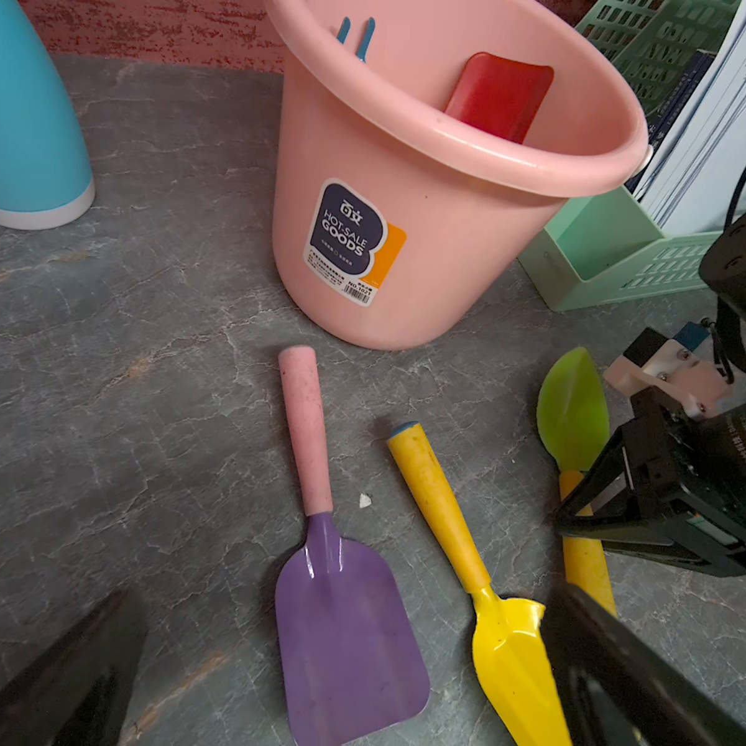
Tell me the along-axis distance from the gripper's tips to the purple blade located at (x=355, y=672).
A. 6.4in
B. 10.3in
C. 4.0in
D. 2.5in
D
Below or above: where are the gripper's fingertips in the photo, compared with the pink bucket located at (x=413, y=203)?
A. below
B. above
A
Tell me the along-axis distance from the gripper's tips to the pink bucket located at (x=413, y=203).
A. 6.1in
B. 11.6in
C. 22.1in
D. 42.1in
A
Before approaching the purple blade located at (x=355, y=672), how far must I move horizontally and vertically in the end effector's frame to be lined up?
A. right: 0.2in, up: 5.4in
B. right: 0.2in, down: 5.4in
B
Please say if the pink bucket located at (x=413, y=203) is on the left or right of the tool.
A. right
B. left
A
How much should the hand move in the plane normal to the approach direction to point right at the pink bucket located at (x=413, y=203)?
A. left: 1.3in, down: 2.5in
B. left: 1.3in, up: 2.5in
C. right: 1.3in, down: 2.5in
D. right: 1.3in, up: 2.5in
D
